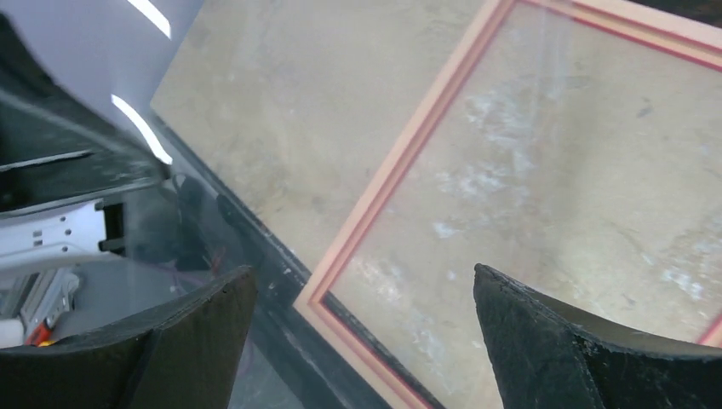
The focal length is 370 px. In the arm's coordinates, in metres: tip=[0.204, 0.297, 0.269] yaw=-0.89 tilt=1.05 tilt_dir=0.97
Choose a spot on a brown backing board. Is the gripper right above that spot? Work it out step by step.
Brown backing board: at (685, 38)
Going straight down, the gripper lands at: (477, 273)
Gap right in the image ~ 0.182 m
Gap up in the image ~ 0.188 m
Image right, in the arm's axes = (cos(yaw), sin(yaw)) = (cos(-0.89), sin(-0.89)) = (0.629, -0.777)
Image up, in the arm's axes = (-sin(yaw), cos(yaw)) = (0.777, 0.629)
Move = gap right * image right + gap up * image up = 0.182 * (0.629, -0.777) + 0.188 * (0.777, 0.629) = (0.261, -0.023) m
Goal = tip + move = (0.204, 0.297) + (0.261, -0.023) = (0.465, 0.274) m
Length of the move = sqrt(0.261**2 + (-0.023)**2) = 0.262 m
Lined up (within 0.02 m)? 0.262 >= 0.02, so no
